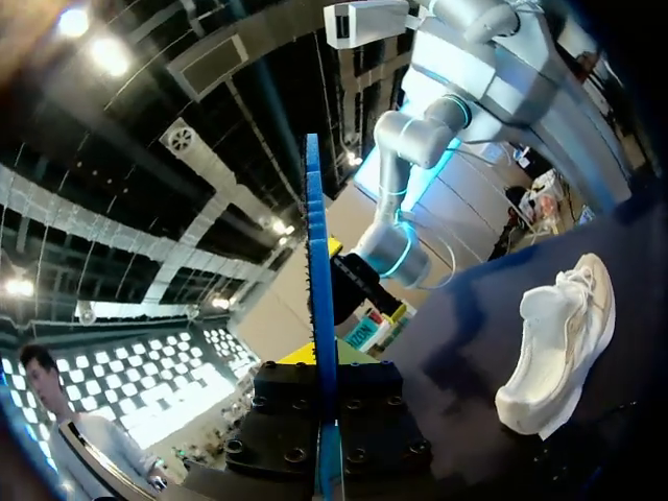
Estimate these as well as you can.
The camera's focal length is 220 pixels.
Please identify which of the spot at pixel 462,266 and the spot at pixel 447,103 is nearest the camera.
Answer:
spot at pixel 447,103
How far would I have to move to get from the spot at pixel 278,304 to the spot at pixel 455,183 in a straight line? Measure in feet. Number only.
Answer:
8.6
Give the depth of the spot at pixel 467,216 relative to the camera. Measure in feet. Number only.
Answer:
7.2
Who is nearer to the camera, the spot at pixel 278,304 or the spot at pixel 356,161?
Answer:
spot at pixel 278,304
Looking at this photo, what's the depth of the spot at pixel 455,183? Measure in feet. Number only.
Answer:
7.4
how far away is the spot at pixel 219,402 from the camera in this shot
Measure in feet. Number only.
Answer:
16.1
